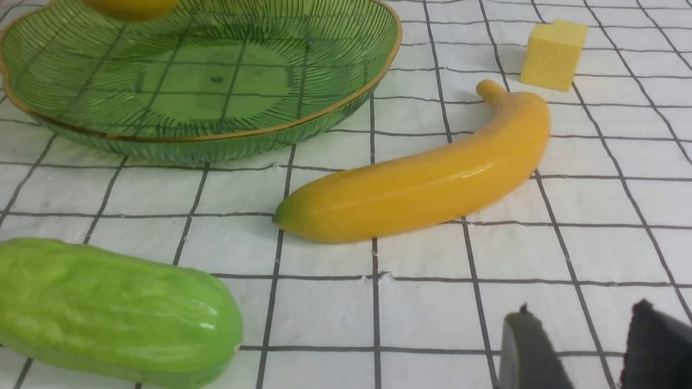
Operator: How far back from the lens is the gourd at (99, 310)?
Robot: about 21.1 cm
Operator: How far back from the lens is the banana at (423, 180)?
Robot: about 28.9 cm
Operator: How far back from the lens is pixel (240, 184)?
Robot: about 33.2 cm
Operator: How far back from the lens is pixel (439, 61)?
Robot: about 44.3 cm
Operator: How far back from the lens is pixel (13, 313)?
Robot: about 21.3 cm
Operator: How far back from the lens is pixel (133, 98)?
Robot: about 39.6 cm
